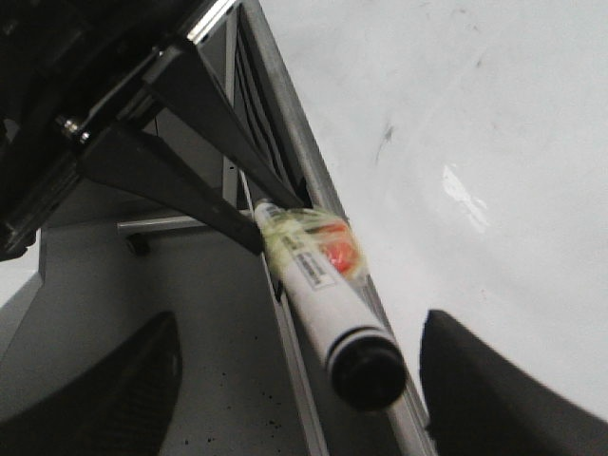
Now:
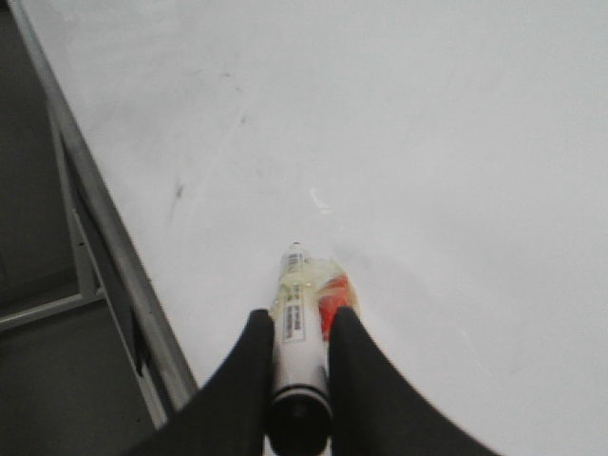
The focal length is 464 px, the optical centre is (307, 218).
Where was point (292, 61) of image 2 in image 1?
out of view
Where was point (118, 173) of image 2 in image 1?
[319, 105]
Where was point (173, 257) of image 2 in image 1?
[374, 202]
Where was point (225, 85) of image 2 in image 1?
[459, 21]
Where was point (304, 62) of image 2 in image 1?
[573, 1]
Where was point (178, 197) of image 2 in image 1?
[387, 139]
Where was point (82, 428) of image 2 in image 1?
[207, 331]
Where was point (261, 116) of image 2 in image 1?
[504, 60]
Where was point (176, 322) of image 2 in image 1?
[371, 269]
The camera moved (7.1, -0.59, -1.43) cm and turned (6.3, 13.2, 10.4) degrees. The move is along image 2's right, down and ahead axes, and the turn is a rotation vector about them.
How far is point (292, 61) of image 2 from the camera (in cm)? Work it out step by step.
In image 1: out of view, so can't triangulate
Depth ≈ 35.2 cm
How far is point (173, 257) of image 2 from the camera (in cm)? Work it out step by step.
In image 1: (374, 202)
Lens distortion: small
Without the rotation = (374, 202) rotated by (-6.3, -13.2, -10.4) degrees = (268, 251)
Disparity in x = 268 − 173 = 95 px
Pixels from centre = 268 − 307 = -39 px
Depth = (focal length × move right − pixels from centre × move ahead) ÷ disparity = (464 × 7.1 − (-39) × (-1.43)) ÷ 95 = (3294.4 − 55.77) ÷ 95 = 3238.63 ÷ 95 = 34.1 cm
